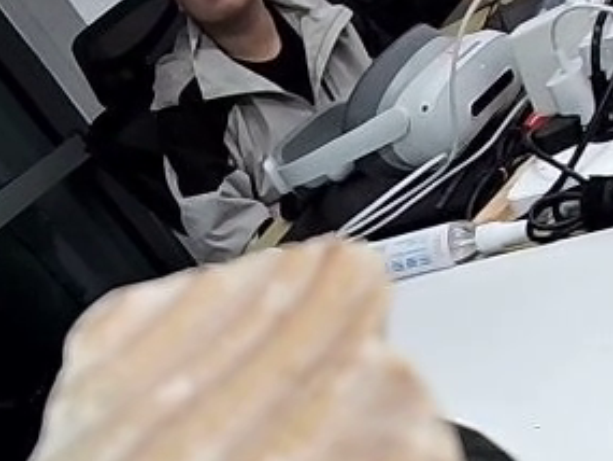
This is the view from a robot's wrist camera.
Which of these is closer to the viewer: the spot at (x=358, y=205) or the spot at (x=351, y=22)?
The spot at (x=358, y=205)
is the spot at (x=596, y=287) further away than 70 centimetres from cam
No
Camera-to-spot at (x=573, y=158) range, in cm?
50.4 centimetres
